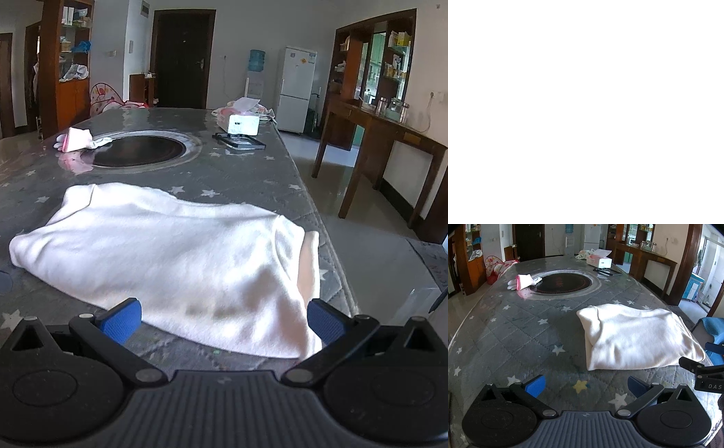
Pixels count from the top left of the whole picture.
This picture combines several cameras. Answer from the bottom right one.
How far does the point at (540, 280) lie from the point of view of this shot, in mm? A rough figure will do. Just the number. 437
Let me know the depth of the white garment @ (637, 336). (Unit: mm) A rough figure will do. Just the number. 227
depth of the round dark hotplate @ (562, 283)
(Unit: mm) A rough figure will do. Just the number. 423
